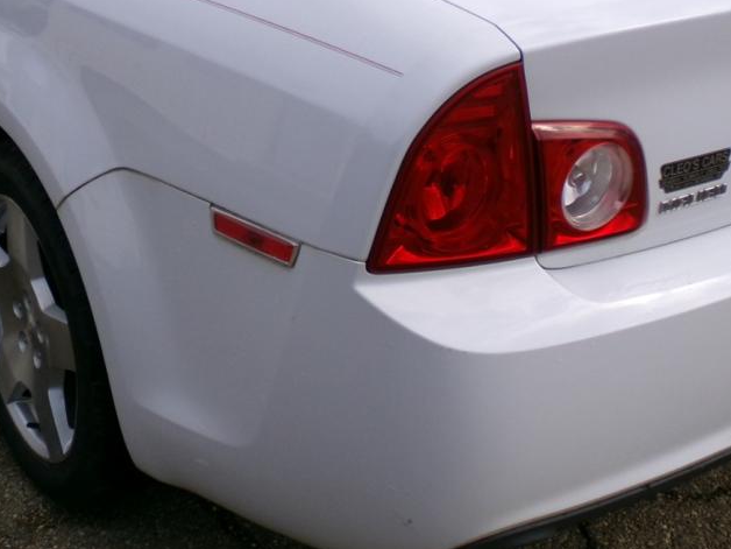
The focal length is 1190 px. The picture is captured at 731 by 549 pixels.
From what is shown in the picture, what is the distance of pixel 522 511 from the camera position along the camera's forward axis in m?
1.68

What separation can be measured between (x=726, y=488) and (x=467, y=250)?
122 centimetres

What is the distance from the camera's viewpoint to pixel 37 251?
7.13ft

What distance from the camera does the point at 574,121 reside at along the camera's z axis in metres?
1.58

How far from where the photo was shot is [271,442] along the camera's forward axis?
1.74 m

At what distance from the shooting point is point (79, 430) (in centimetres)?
216

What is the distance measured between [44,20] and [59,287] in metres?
0.46

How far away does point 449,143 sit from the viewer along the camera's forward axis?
1518 millimetres

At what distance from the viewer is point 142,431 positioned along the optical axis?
76.8 inches

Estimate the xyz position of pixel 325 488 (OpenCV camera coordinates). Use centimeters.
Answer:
(-6, 30, 171)

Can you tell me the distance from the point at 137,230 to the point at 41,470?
2.40ft

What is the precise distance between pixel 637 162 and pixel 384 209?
385 millimetres

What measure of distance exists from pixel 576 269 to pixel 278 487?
54 centimetres

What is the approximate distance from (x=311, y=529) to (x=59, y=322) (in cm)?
64

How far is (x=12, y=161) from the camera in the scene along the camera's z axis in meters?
2.16

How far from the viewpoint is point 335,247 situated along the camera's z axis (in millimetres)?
1552

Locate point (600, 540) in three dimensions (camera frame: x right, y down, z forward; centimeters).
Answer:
(46, 51, 238)

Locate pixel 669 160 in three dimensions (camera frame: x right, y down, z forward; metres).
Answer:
(0.43, -0.16, 1.69)
